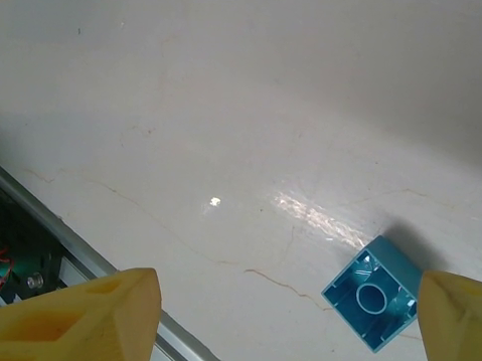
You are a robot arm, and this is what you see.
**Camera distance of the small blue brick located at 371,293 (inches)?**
6.4 in.

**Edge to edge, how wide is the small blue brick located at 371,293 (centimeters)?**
Best guess: 3.7 cm.

